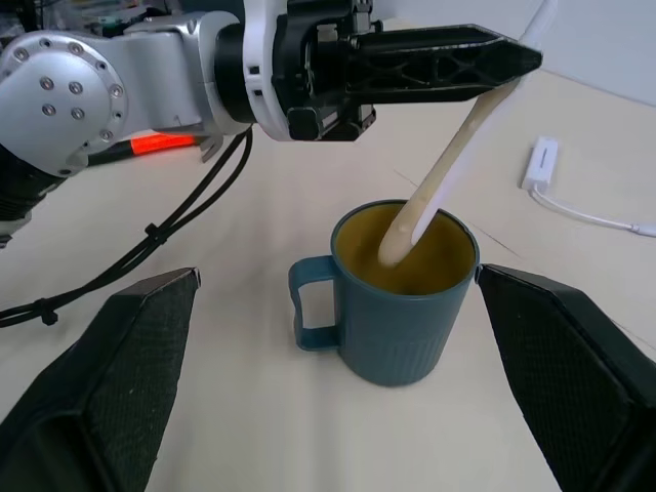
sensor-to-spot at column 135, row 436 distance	7 centimetres.
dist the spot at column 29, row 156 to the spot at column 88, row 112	4 centimetres.
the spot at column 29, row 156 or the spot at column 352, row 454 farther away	The spot at column 352, row 454.
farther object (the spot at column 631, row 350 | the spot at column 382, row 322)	The spot at column 382, row 322.
